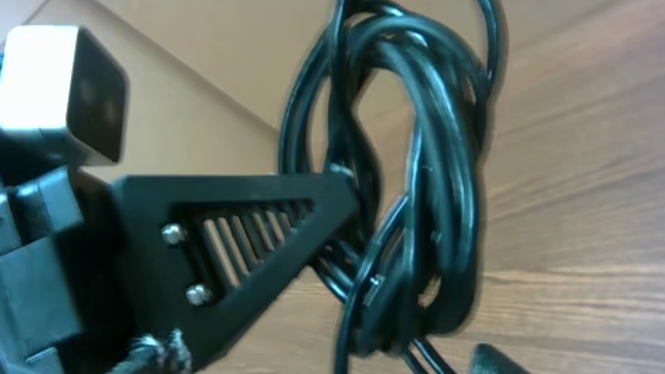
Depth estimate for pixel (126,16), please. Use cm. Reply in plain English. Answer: Close to 95.8 centimetres.
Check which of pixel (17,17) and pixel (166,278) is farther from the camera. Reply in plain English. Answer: Pixel (17,17) sits farther back.
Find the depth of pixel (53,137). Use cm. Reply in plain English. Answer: Somewhere near 14.9 centimetres.
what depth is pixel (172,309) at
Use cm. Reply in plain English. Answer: 13.3 centimetres or so.
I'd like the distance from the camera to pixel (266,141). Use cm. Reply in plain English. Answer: It's 118.7 centimetres away.
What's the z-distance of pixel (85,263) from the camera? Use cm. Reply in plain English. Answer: Its depth is about 12.4 centimetres.
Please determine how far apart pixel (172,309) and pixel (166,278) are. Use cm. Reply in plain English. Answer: The distance is about 0.9 centimetres.
